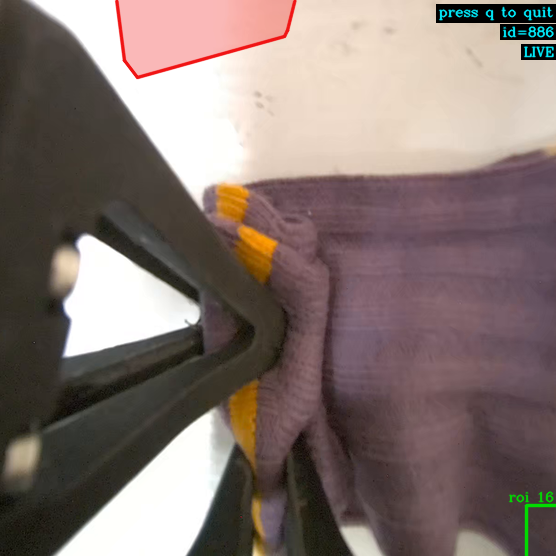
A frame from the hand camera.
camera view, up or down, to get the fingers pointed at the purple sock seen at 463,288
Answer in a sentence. As shown by the wrist cam, the gripper reaches the purple sock seen at 463,288 in aim by moving up.
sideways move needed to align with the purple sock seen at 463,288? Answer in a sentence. Taken left-right from the claw, the purple sock seen at 463,288 is located 55 mm to the right.
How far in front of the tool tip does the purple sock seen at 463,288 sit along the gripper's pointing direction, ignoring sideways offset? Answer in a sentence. Depth-wise, along the approach, the purple sock seen at 463,288 lies in front of the fingers by 13 mm.
